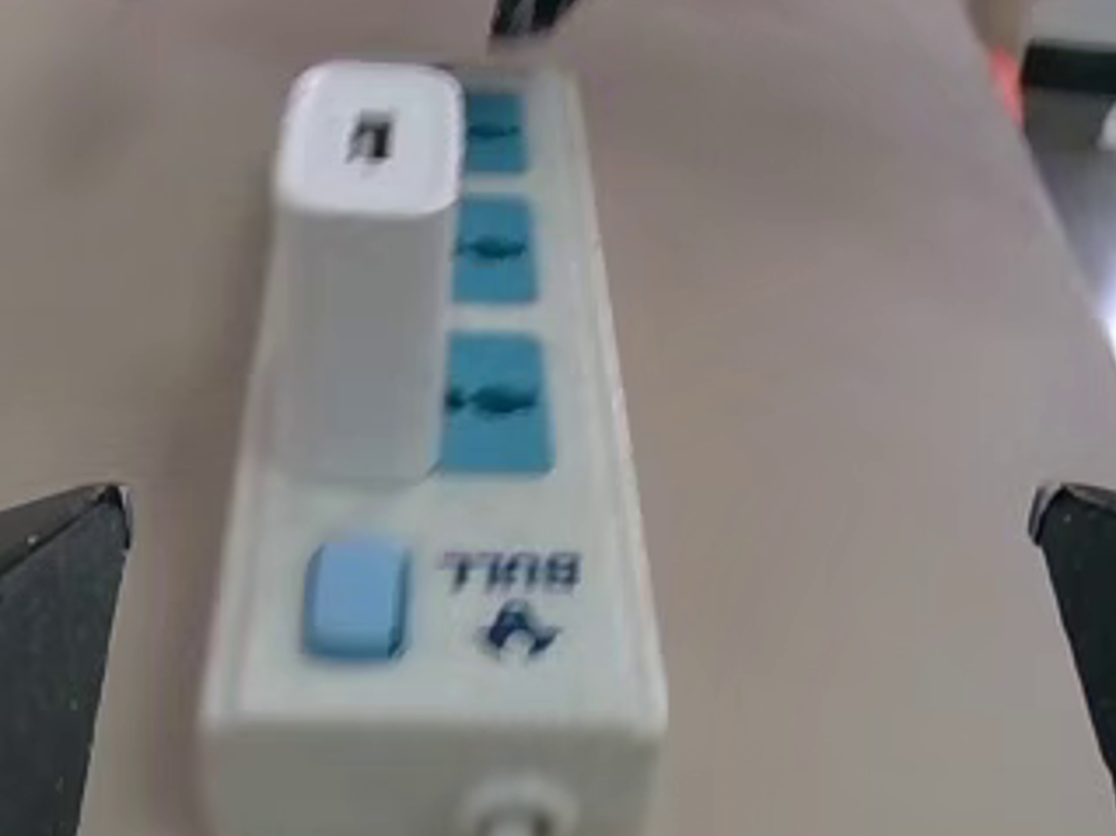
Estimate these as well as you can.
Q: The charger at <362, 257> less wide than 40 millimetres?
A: yes
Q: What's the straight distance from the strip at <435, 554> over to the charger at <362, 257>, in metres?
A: 0.043
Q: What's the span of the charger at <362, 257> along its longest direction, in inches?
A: 2.3
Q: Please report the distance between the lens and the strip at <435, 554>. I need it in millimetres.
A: 189
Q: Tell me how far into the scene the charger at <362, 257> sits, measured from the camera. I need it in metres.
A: 0.173
